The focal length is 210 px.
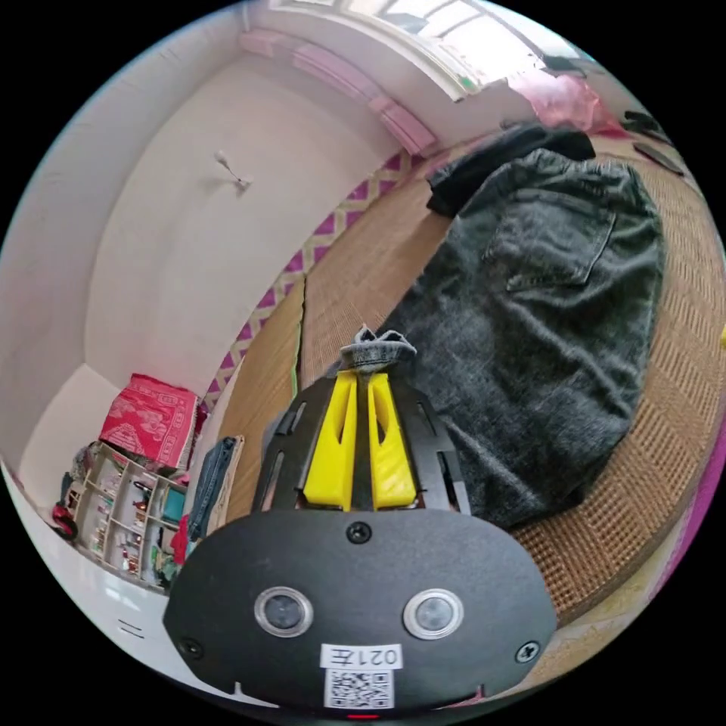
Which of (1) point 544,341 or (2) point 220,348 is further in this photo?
(2) point 220,348

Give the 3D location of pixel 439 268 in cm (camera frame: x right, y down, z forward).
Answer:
(13.1, -18.0, 33.8)

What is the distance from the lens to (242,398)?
47.61 inches

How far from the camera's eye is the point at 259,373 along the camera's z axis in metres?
1.15

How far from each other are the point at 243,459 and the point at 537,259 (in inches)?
38.74

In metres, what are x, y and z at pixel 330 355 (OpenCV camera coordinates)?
(-0.097, -0.041, 0.589)

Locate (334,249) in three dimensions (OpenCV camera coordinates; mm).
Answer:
(-244, -948, 1507)

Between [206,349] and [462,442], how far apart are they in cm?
273.9

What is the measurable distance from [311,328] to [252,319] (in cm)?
159.0

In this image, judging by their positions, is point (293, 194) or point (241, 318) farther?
point (241, 318)

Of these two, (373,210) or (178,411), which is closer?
(373,210)

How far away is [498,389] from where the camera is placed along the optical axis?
8.07 inches

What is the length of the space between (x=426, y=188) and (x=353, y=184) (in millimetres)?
1139

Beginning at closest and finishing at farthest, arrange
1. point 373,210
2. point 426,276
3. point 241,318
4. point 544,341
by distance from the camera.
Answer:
1. point 544,341
2. point 426,276
3. point 373,210
4. point 241,318

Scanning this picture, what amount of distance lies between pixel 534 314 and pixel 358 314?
18.53 inches

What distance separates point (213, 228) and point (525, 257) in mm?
2379

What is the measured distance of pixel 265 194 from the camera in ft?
4.62

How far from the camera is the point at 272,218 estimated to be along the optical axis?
1.56 metres

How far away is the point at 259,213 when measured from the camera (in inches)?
59.07

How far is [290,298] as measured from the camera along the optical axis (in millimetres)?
1701

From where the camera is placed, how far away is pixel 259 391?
0.96m

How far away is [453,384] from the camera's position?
0.823ft

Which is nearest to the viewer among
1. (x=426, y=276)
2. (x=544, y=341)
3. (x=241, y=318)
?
(x=544, y=341)
